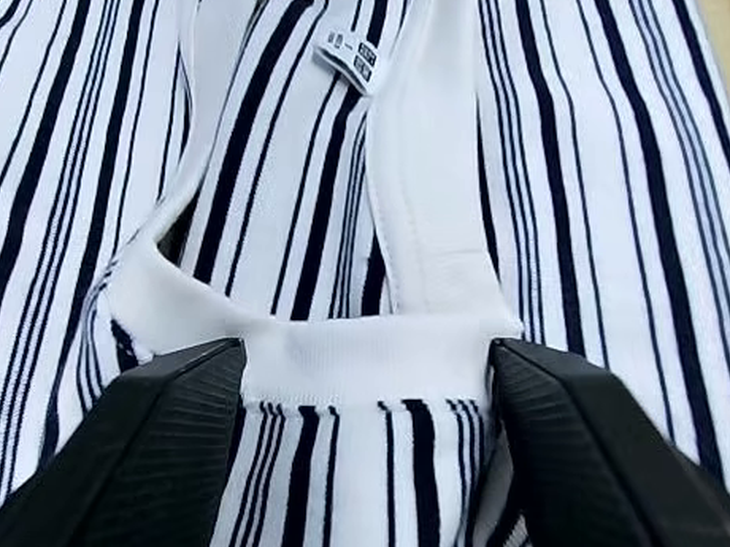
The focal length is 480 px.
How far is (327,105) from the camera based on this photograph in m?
0.133

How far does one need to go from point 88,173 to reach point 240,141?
4.4 centimetres

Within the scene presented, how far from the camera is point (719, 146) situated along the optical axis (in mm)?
126

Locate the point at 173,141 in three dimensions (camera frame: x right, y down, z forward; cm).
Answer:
(-5.2, -3.6, 13.7)

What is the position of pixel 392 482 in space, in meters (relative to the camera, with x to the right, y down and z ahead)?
(0.005, 0.039, 0.085)

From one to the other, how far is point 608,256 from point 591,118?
0.040 metres

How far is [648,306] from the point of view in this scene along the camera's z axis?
0.358 ft

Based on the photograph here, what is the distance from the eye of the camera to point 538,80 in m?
0.137

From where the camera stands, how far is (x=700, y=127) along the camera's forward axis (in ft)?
0.422

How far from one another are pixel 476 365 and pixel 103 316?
3.34 inches

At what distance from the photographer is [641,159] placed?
12.5 cm

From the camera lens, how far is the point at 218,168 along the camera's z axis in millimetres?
128

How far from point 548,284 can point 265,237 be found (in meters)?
0.068

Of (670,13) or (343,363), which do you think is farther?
(670,13)

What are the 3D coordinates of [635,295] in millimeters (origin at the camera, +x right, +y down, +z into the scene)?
(63, 5, 110)

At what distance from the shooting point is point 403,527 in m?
0.082

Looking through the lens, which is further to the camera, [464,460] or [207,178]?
[207,178]

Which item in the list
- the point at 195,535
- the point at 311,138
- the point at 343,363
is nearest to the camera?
the point at 195,535

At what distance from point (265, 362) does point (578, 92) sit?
109 mm

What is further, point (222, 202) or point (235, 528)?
point (222, 202)

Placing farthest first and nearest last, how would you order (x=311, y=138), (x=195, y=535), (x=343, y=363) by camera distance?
(x=311, y=138) → (x=343, y=363) → (x=195, y=535)

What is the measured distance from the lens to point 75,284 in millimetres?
122

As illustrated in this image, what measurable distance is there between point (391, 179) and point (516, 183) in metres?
0.032
